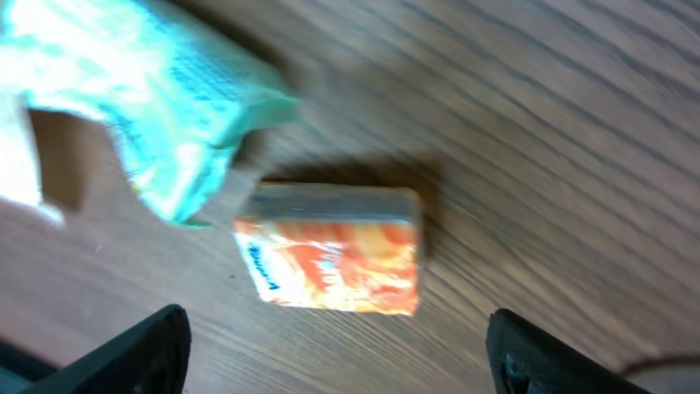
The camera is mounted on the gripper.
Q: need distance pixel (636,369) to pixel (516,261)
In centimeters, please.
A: That's roughly 9.1 cm.
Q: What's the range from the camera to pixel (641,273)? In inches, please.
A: I'd estimate 5.8 in.
